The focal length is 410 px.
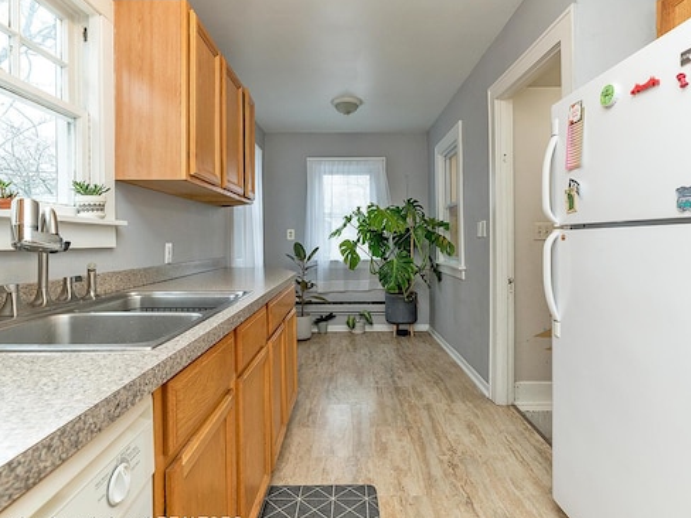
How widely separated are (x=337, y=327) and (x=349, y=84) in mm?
2731

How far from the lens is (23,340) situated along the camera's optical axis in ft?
3.50

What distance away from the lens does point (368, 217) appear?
4.26 metres

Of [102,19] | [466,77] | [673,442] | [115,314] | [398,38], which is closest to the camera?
[673,442]

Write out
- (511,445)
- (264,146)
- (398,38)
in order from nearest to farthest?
(511,445) → (398,38) → (264,146)

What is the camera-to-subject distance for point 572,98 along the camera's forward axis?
144 centimetres

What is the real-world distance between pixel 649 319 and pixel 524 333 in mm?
1769

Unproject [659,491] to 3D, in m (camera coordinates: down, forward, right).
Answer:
(0.61, 1.11, 0.82)

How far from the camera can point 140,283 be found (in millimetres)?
1920

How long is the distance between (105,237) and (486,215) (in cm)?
238

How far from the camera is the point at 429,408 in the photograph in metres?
2.68

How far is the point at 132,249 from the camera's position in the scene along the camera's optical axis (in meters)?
1.88

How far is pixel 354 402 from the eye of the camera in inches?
109

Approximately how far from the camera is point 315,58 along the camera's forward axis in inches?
115

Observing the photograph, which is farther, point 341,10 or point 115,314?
point 341,10

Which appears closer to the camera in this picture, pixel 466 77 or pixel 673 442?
pixel 673 442

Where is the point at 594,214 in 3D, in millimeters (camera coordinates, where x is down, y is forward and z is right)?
(-144, 1323, 792)

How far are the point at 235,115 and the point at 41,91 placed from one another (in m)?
1.23

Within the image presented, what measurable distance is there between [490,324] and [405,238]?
1.80 m

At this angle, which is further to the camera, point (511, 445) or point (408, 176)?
point (408, 176)

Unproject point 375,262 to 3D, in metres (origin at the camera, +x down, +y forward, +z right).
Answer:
(0.04, 4.78, 0.35)

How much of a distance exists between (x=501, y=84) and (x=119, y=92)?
85.9 inches

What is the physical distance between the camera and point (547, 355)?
2807 mm
